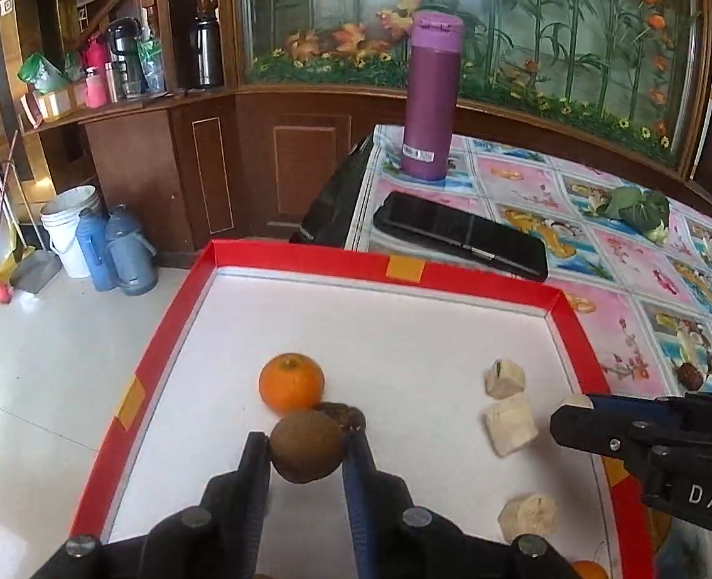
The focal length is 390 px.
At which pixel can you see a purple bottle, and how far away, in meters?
[431, 97], 0.417 meters

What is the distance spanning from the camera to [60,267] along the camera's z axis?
4.939 ft

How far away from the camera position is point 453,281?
0.262m

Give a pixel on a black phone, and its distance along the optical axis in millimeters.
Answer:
(461,235), 343 millimeters

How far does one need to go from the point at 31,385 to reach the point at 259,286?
1358 mm

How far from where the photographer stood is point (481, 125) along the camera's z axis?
116.3 cm

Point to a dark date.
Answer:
[342, 415]

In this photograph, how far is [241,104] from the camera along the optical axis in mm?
1227

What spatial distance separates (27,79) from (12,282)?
102.1cm

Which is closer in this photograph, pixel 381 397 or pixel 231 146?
pixel 381 397

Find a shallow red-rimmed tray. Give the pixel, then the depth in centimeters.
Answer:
[571, 326], 24.1 centimeters

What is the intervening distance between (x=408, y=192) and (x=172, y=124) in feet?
3.552

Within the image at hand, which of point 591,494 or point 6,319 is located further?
point 6,319

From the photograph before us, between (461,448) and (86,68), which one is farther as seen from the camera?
(86,68)

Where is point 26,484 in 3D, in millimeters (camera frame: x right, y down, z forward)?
(-966, 547, 714)

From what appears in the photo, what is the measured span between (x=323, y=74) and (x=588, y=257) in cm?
113.5

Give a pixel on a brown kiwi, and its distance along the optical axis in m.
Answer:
[309, 446], 0.115 m

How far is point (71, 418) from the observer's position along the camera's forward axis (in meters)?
0.926

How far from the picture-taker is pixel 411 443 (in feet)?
0.583

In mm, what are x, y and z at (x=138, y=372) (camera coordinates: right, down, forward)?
(-102, 37, 158)

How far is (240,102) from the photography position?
1224mm

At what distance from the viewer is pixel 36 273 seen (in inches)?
55.98
